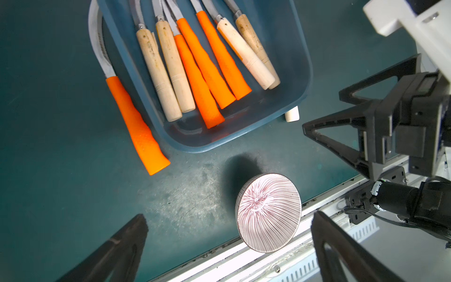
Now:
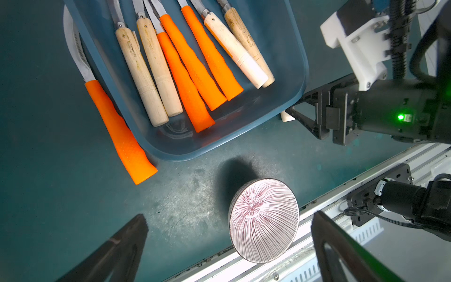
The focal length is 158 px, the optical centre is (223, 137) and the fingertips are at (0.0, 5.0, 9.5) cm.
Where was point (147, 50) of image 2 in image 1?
[165, 50]
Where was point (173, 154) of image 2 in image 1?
[187, 145]
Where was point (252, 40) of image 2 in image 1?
[260, 44]
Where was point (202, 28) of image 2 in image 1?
[215, 32]
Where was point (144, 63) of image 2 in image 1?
[161, 62]
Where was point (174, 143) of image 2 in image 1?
[186, 137]
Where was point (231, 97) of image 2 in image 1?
[240, 96]
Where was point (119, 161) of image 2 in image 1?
[135, 153]
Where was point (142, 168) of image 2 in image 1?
[156, 160]
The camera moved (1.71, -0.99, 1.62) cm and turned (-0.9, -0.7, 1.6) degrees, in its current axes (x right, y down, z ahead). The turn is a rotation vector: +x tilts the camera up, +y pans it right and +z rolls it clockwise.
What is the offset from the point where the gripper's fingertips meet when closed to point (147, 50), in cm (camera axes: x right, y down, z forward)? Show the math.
Match in image 1: (165, 50)
Lens distortion: small
With the camera's turn undone = (165, 50) rotated by (0.9, 0.7, -1.6) degrees = (164, 49)
Parallax in x = 164 - 147 = 17 px
Pixels from centre = 164 - 223 = -59 px
Depth = (focal length * move right - pixels from centre * move ahead) / parallax = (158 * 1.71 - (-59) * 1.62) / 17 = (270.18 - (-95.58)) / 17 = 365.76 / 17 = 21.5 cm
Right of the camera ~ -10.3 cm
Down from the camera ~ -11.1 cm
Offset = (right, down, depth) - fingertips = (-10.3, -11.1, 21.5) - (0.0, 5.0, 9.5) = (-10.3, -16.1, 12.0) cm
If I closed now, would that point be between the fingertips? no
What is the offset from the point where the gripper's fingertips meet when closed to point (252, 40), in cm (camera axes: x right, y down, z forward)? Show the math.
Match in image 1: (260, 44)
Lens distortion: small
With the camera's turn undone = (260, 44) rotated by (0.9, 0.7, -1.6) degrees = (260, 39)
Parallax in x = 260 - 252 = 8 px, too small to triangulate
Depth by eye ~ 25.4 cm
Right of the camera ~ 4.6 cm
Down from the camera ~ -14.7 cm
Offset = (right, down, depth) - fingertips = (4.6, -14.7, 25.4) - (0.0, 5.0, 9.5) = (4.6, -19.7, 15.9) cm
If I closed now, would that point be between the fingertips? no
